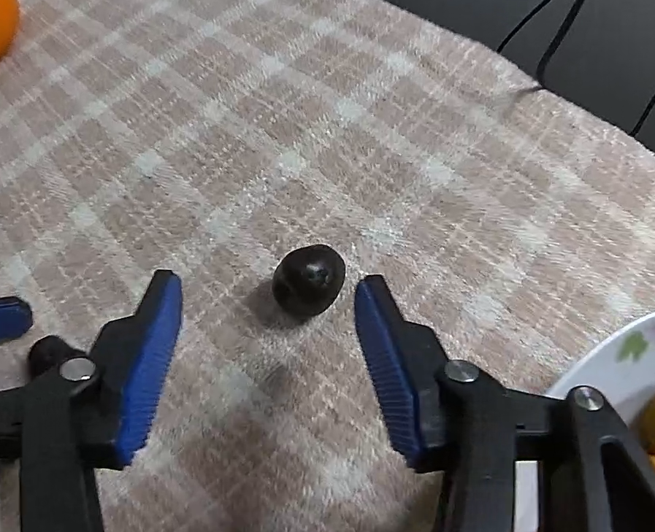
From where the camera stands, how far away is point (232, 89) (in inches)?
7.81

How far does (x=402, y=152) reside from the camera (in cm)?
18.6

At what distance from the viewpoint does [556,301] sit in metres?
0.162

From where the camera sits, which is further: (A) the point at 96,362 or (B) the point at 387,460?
(B) the point at 387,460

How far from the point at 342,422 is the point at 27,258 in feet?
0.472

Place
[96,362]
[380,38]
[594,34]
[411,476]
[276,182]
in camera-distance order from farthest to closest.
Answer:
1. [594,34]
2. [380,38]
3. [276,182]
4. [411,476]
5. [96,362]

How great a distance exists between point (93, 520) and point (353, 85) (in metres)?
0.196

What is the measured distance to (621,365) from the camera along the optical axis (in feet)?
0.406

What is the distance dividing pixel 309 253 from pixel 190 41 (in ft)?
0.489

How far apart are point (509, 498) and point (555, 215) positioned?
0.148m

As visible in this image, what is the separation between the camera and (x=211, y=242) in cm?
16.9

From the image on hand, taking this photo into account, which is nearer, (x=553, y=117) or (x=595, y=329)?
(x=595, y=329)

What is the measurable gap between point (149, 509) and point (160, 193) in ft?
0.417

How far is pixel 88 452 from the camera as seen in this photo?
65mm

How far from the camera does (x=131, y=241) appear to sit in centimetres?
16.9

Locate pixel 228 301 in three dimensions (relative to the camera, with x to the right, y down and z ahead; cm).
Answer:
(-3.5, 1.4, 16.1)

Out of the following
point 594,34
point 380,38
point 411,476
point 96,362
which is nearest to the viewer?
point 96,362

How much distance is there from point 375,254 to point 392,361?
0.262 feet

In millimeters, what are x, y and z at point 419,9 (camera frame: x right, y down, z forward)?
(94, -235, 368)

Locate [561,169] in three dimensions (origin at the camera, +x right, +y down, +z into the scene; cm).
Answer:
(10.9, -3.8, 18.4)

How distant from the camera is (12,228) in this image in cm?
16.8

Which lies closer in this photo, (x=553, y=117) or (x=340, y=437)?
(x=340, y=437)

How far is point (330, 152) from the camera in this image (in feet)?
0.607
